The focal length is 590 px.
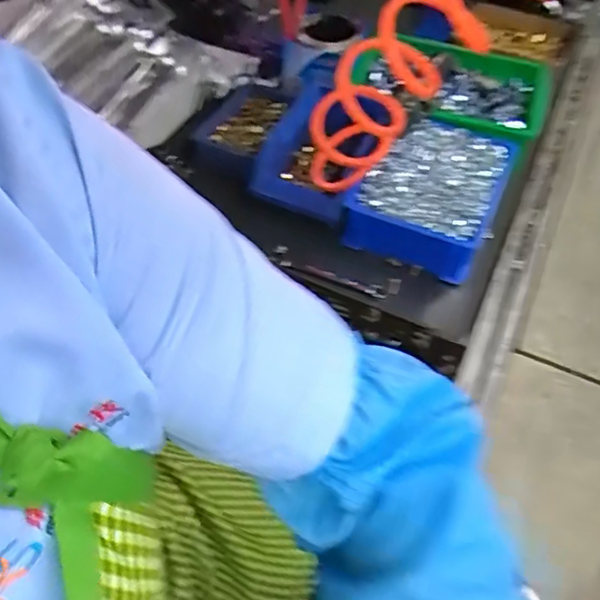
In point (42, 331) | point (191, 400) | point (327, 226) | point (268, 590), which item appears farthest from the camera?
point (327, 226)

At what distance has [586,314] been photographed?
0.638 m

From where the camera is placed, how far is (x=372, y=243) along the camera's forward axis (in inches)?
25.92

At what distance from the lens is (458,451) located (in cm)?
28.6

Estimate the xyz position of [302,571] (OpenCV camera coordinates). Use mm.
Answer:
(2, 283, 614)

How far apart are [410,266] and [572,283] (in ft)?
0.624

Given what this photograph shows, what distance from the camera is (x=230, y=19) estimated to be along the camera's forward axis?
3.149 feet

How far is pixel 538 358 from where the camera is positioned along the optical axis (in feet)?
1.989

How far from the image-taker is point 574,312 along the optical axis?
0.643m

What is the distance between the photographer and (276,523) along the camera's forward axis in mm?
611

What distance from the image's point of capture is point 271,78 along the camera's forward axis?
849 mm

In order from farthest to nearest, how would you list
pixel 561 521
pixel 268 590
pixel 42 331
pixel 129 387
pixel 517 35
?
pixel 517 35, pixel 268 590, pixel 561 521, pixel 129 387, pixel 42 331

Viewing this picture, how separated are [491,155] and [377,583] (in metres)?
0.556

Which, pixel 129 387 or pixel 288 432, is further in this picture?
pixel 288 432

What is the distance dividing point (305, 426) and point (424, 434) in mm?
60

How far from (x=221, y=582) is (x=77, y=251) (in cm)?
47.2

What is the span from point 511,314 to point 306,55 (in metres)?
0.431

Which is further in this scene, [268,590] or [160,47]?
[160,47]

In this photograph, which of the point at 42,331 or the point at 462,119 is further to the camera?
the point at 462,119

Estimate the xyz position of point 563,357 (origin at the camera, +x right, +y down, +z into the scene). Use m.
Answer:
(0.271, 0.059, 0.606)

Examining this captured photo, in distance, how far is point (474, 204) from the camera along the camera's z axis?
62.6 cm

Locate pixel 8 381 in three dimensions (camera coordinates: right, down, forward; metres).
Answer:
(-0.098, 0.027, 0.198)

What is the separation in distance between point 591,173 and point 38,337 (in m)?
0.854
